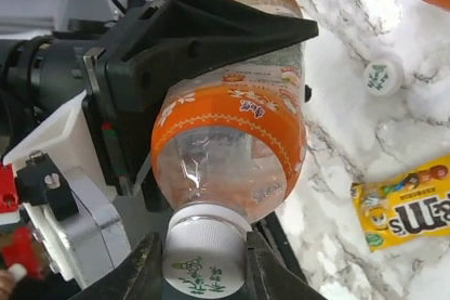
When the white plastic screw cap near <202, 262> is the comparison point, does the loose white cap near <382, 74> sit farther from the camera or closer to it? Format: JSON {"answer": "farther"}
In camera depth, does carrying the loose white cap near <382, 74> to the orange label take it farther from the lens or closer to the lens? Format: JSON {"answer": "closer"}
Does the loose white cap near <382, 74> have a width larger than 1.9 cm? Format: JSON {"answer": true}
In the picture, would the orange label be moved right or left to get to the loose white cap near <382, 74>? Format: JSON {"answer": "right"}
Which is it in the photo: is the white plastic screw cap near <202, 262> to the left or to the right of the loose white cap near <382, 74>? Format: JSON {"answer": "left"}
For the white plastic screw cap near <202, 262> to reach the loose white cap near <382, 74>, which vertical direction in the image does it need to move? Format: JSON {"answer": "up"}
